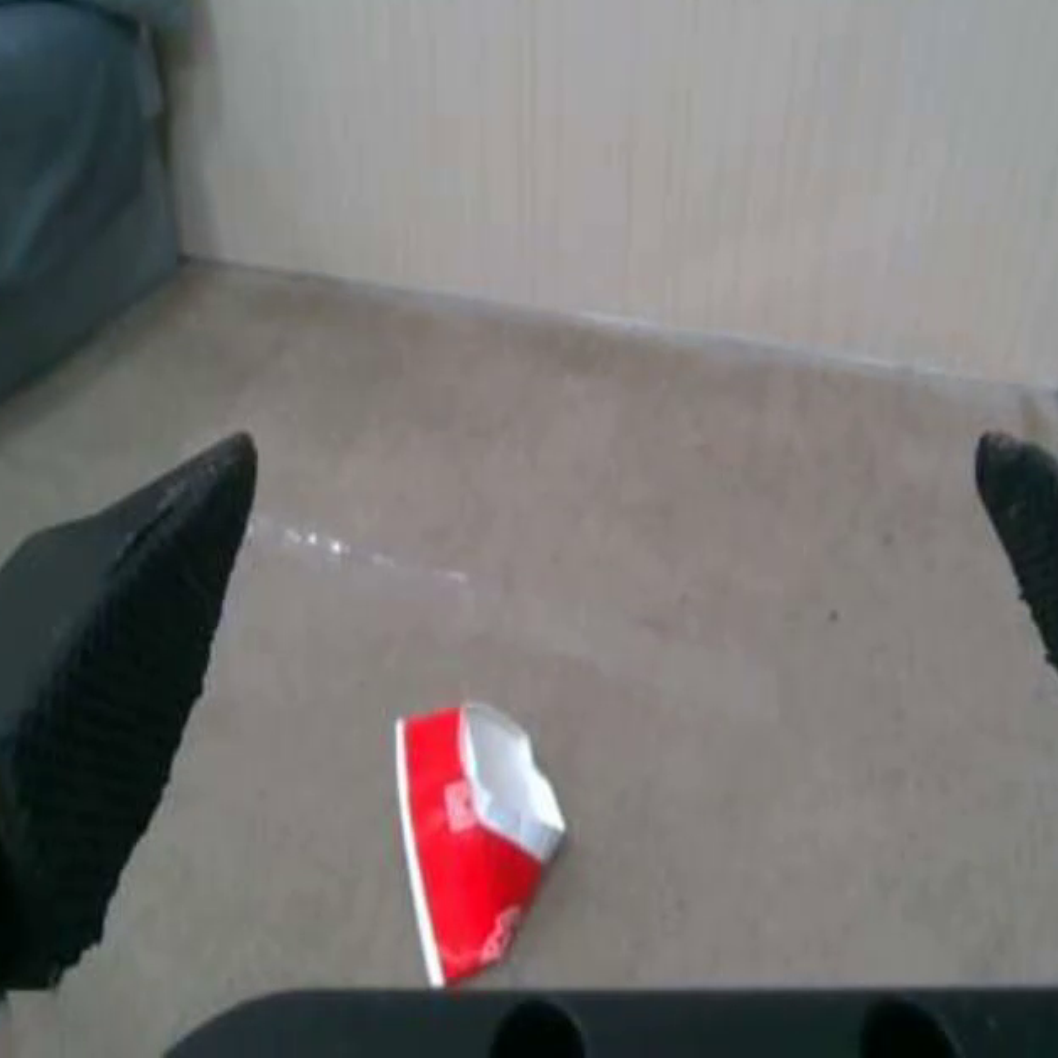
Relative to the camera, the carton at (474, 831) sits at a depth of 53.7 centimeters.
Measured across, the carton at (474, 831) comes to 10.6 centimeters.
